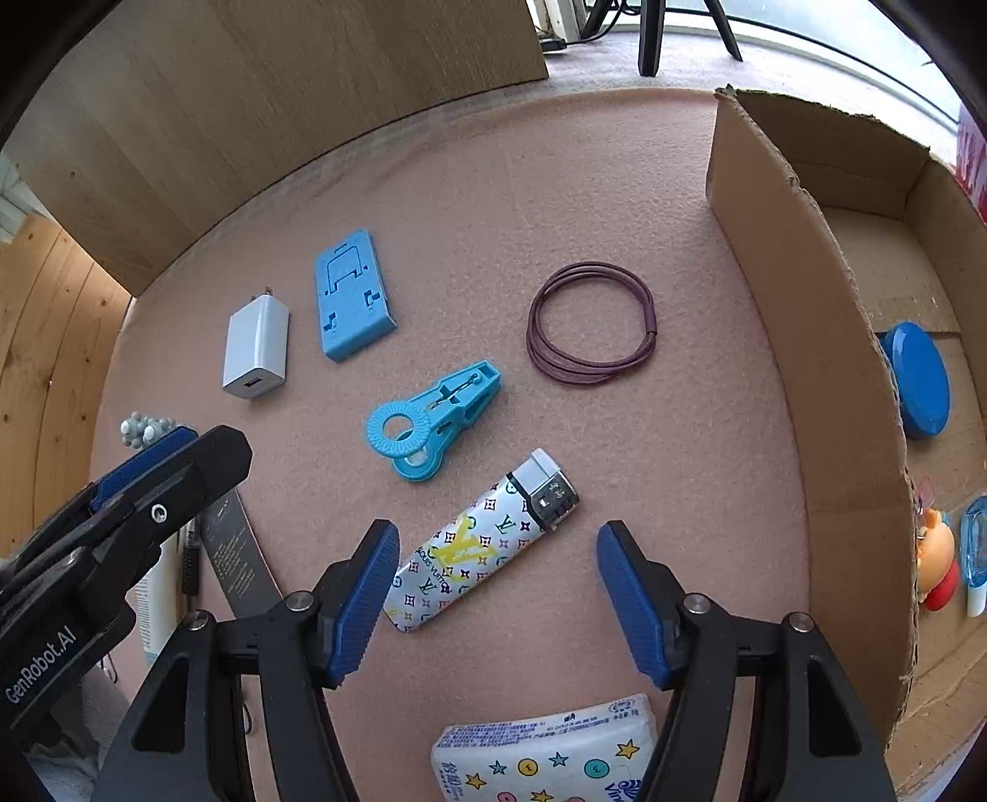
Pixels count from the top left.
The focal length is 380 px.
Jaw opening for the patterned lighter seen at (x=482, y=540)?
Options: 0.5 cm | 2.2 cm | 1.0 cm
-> 2.2 cm
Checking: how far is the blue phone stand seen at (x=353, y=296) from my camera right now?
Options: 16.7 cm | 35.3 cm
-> 16.7 cm
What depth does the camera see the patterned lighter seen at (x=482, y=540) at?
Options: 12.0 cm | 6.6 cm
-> 12.0 cm
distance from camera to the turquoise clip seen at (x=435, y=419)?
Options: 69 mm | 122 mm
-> 122 mm
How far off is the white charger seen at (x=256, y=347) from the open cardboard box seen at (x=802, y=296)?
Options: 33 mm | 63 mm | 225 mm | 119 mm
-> 225 mm
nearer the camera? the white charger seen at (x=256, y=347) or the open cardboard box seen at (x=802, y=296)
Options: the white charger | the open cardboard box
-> the open cardboard box
